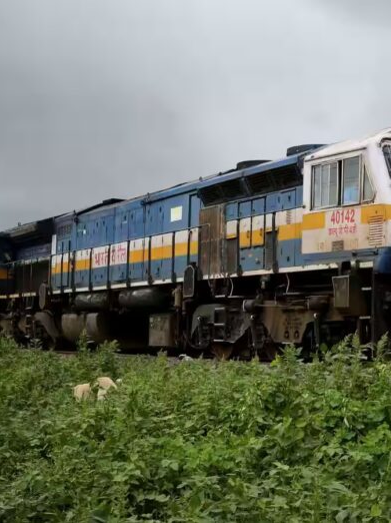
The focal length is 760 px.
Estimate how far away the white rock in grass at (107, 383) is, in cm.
959.4
